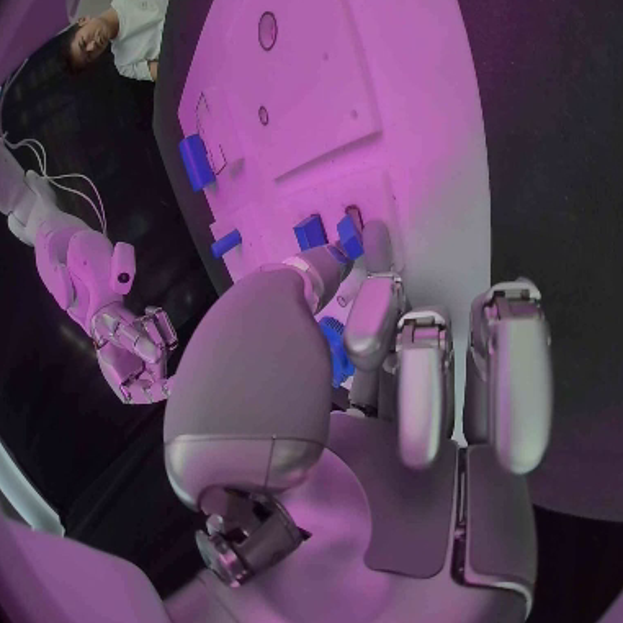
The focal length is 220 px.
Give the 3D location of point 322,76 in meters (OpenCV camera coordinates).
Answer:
(0.003, -0.102, 0.093)

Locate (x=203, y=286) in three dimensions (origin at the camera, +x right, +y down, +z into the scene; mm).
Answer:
(-616, -102, 1193)

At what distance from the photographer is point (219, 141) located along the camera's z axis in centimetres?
18.2

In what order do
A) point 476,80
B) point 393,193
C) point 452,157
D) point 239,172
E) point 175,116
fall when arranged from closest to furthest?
point 476,80 < point 452,157 < point 393,193 < point 239,172 < point 175,116

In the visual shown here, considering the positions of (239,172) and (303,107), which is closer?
(303,107)

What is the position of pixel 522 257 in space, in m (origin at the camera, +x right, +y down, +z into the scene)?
(0.102, -0.019, 0.075)

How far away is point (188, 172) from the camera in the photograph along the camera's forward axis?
250mm

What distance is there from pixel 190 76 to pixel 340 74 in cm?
26.0

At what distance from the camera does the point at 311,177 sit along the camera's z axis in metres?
0.149

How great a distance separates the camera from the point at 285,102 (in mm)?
120

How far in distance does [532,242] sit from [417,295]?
0.246 feet

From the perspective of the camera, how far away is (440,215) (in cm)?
9.7

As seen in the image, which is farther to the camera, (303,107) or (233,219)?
(233,219)

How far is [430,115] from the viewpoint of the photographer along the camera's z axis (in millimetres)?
75

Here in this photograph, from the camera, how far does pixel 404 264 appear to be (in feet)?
0.422

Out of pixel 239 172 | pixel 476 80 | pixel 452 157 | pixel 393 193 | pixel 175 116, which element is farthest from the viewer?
pixel 175 116

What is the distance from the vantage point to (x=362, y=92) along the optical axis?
85mm

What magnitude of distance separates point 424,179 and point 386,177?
0.069ft

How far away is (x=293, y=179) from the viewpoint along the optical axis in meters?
0.163

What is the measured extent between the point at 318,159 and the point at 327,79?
47 mm

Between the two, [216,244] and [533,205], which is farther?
[216,244]

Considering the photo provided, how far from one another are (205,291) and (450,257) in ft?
4.237

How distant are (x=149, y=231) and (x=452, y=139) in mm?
1251
